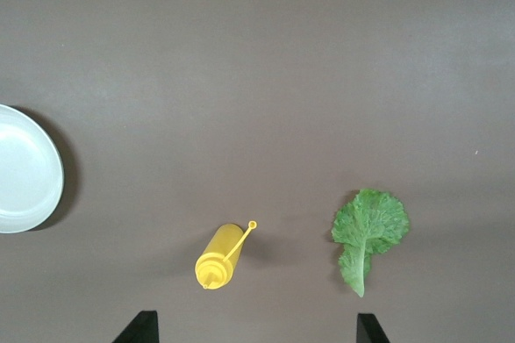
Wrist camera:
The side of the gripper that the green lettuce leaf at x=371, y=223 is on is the right.
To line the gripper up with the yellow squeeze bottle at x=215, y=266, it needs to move 7 centimetres left.
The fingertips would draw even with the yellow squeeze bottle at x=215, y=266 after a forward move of 25 centimetres.
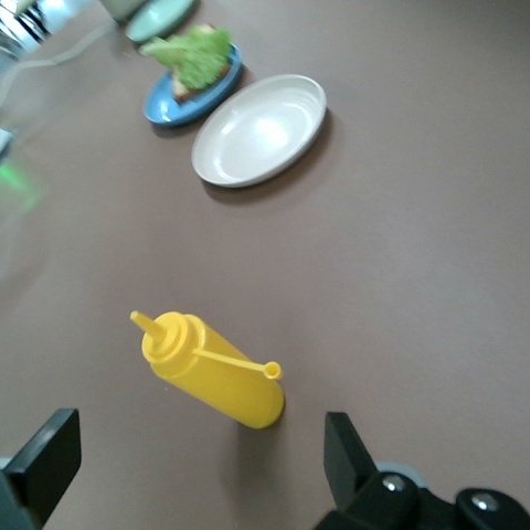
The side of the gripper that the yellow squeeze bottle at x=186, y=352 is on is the left.
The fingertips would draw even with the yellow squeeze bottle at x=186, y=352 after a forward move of 11 centimetres.
